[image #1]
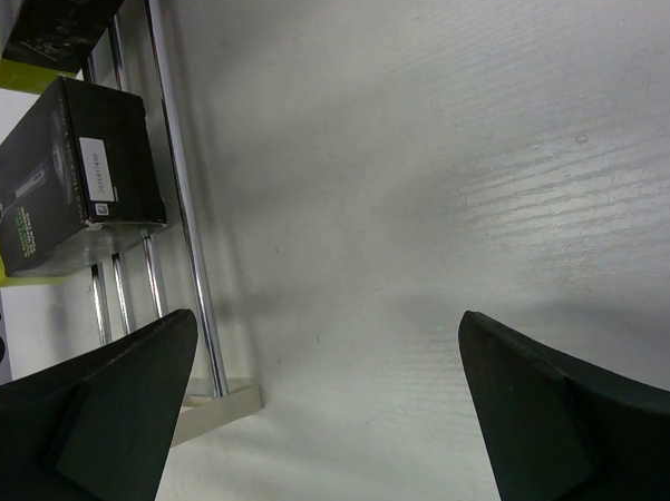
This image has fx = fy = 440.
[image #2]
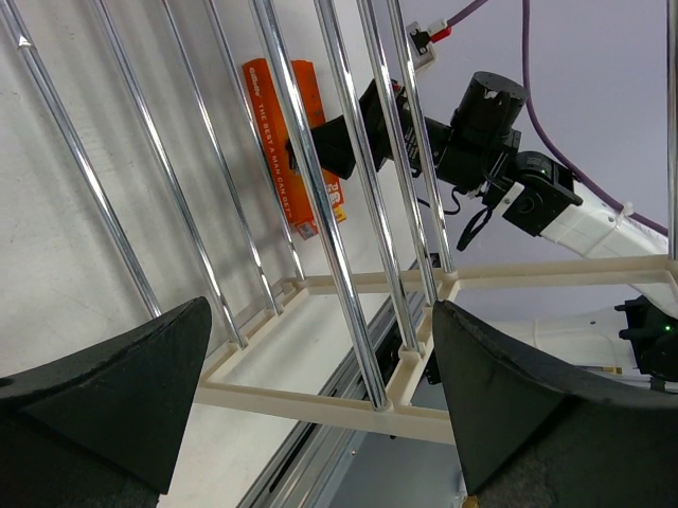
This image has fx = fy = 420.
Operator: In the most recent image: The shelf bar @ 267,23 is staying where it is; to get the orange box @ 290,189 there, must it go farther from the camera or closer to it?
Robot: Closer
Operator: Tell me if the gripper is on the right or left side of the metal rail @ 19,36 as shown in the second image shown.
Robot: Right
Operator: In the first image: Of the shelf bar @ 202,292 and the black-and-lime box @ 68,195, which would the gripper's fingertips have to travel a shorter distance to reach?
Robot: The shelf bar
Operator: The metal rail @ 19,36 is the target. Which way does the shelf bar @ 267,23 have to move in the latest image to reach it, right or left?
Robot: Left
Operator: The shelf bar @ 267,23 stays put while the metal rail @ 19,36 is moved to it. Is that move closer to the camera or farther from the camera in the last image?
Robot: Closer
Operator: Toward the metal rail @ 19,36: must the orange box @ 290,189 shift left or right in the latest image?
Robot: Left
